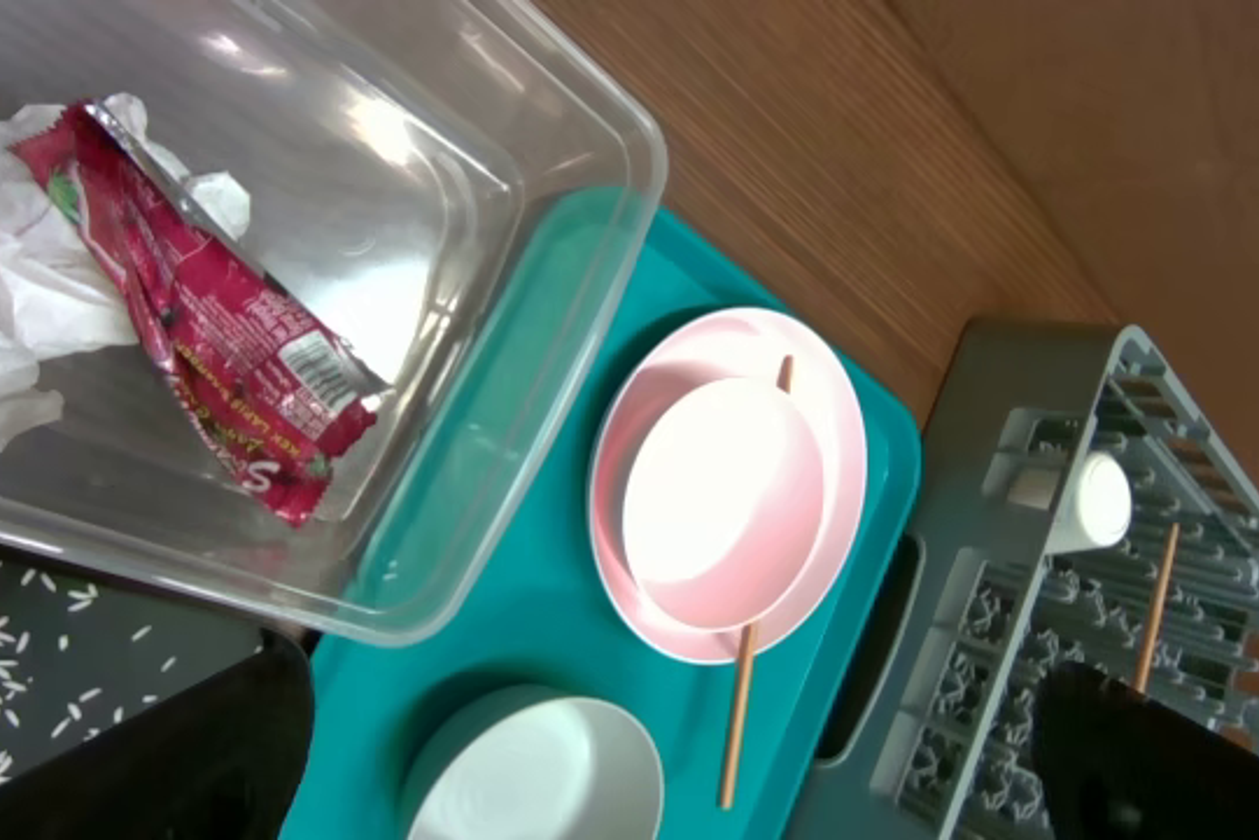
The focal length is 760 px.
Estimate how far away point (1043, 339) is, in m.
0.480
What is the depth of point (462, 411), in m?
0.309
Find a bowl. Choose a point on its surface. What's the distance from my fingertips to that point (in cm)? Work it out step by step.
Where the fingertips would meet: pixel (669, 691), depth ≈ 9.5 cm
Bowl: pixel (537, 768), depth ≈ 35.9 cm
Ahead = object depth - fingertip depth = 35.9 - 9.5 = 26.4 cm
Right of the fingertips ≈ -6.5 cm
Down from the fingertips ≈ 13.1 cm
Distance = √(ahead² + right² + down²) = √(26.4² + (-6.5)² + 13.1²) = 30.2 cm
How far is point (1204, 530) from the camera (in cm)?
68.9
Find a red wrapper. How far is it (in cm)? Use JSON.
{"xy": [266, 376], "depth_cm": 26.5}
